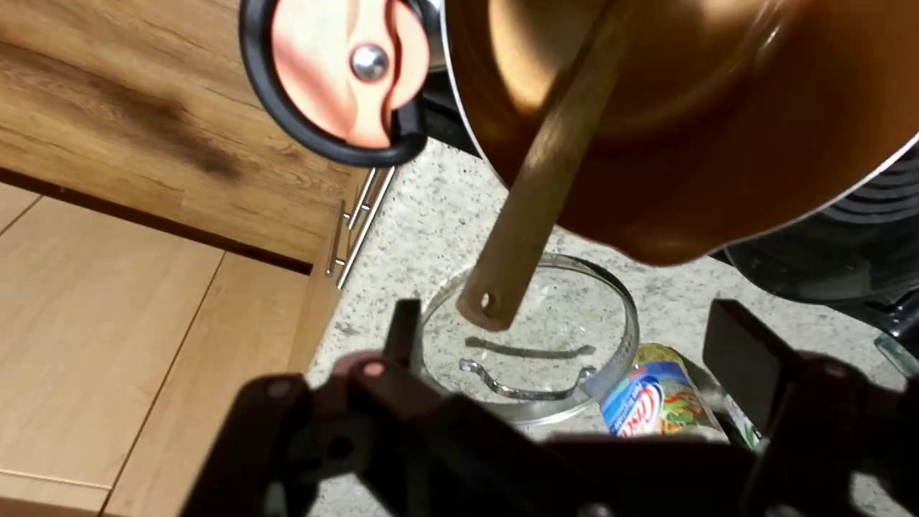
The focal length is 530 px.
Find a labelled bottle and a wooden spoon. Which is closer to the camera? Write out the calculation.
Labelled bottle: pixel (647, 405), depth ≈ 51.7 cm
Wooden spoon: pixel (548, 161), depth ≈ 22.6 cm
Depths: 22.6 < 51.7
Closer to the camera: wooden spoon
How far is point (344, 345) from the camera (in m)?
0.536
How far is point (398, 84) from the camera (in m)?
0.183
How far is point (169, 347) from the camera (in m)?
1.067
